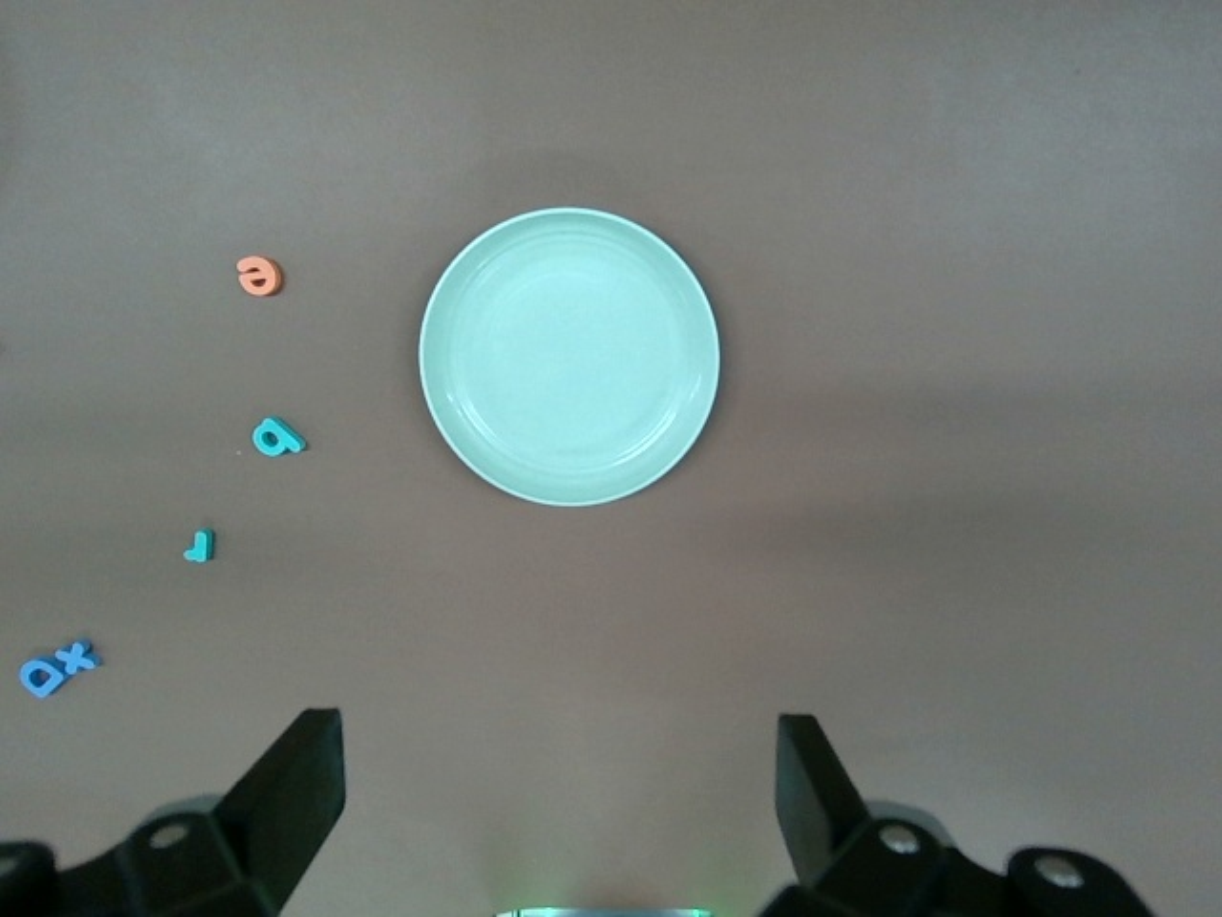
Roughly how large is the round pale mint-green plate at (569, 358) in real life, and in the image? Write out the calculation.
Actual size ~ 19.7 cm
Edges: (421, 357), (718, 357)
Size in the image = 718 - 421 = 297 px
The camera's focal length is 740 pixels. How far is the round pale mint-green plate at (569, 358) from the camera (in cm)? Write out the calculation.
Depth = focal length * actual size / size in the image = 740 * 19.7 / 297 = 49.1 cm
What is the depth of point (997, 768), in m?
0.609
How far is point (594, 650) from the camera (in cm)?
57.8
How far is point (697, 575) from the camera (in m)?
0.558
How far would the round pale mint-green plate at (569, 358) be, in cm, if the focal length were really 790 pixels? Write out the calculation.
Depth = focal length * actual size / size in the image = 790 * 19.7 / 297 = 52.4 cm
